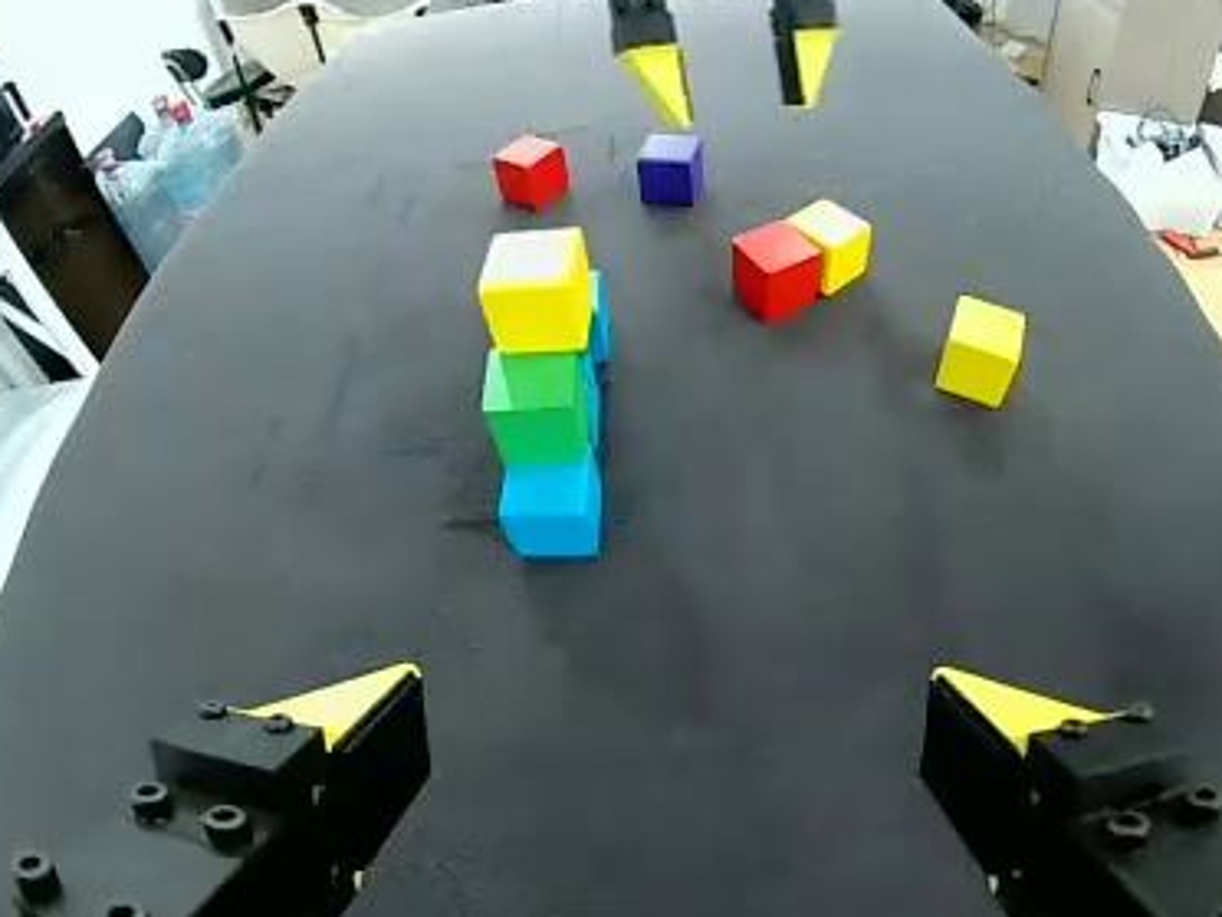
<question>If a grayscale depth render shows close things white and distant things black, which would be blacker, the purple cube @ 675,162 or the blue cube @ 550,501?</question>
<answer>The purple cube</answer>
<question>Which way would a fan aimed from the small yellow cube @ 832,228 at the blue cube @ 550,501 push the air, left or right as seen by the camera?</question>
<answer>Left</answer>
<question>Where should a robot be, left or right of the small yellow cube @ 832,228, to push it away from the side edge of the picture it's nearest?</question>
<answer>Right</answer>
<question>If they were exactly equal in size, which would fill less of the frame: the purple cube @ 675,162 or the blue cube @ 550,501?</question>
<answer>The purple cube</answer>
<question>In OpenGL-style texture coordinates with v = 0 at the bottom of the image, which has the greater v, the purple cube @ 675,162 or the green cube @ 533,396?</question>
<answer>The purple cube</answer>
